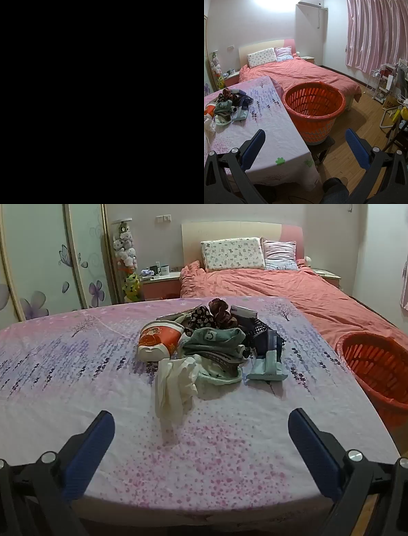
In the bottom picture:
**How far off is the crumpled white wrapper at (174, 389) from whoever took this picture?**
25.7 cm

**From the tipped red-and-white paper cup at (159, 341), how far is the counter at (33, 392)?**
27.4 cm

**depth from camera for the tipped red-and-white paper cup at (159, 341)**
35.6 cm

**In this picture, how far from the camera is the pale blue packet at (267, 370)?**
30.1 cm

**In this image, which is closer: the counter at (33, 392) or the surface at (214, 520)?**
the surface at (214, 520)

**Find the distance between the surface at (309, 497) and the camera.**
16.8 cm

